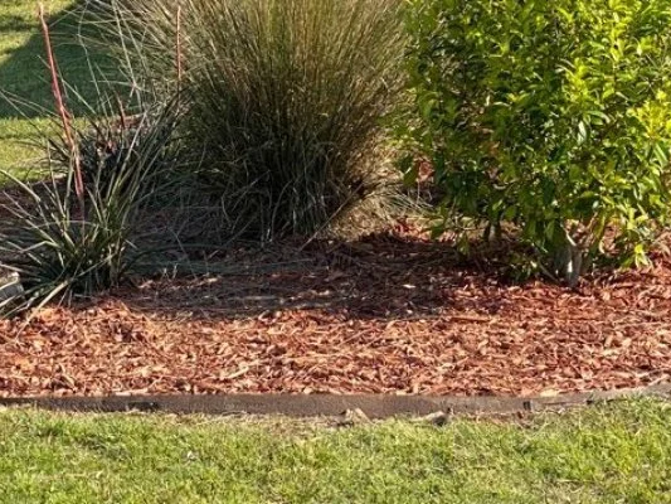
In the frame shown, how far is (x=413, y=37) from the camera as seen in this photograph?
21.3ft

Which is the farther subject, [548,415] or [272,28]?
[272,28]

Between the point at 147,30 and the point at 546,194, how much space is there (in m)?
2.59

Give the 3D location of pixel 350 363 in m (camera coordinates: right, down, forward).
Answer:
(0.06, 0.42, 5.56)

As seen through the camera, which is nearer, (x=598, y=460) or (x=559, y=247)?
(x=598, y=460)

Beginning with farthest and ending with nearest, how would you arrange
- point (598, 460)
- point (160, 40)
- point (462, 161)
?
point (160, 40) > point (462, 161) > point (598, 460)

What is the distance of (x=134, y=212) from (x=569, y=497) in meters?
3.15

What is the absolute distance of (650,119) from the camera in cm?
572

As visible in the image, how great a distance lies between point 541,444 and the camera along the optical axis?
15.8 feet

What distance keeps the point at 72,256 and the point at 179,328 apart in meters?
0.71

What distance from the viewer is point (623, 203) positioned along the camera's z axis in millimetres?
5867

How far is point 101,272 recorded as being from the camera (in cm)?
648

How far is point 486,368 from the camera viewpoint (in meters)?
5.49

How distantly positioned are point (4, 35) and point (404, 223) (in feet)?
39.2

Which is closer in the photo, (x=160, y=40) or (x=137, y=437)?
(x=137, y=437)

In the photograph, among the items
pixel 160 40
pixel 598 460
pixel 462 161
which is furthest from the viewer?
pixel 160 40

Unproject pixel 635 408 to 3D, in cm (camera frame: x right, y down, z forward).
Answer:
(103, 54, 509)

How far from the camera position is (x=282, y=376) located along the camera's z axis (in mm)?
5467

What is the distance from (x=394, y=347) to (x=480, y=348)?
1.08ft

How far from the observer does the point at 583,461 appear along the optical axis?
4647 millimetres

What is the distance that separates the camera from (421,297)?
20.6ft

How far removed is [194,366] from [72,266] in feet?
3.60

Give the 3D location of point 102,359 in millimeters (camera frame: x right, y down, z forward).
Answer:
(-898, 415, 5700)
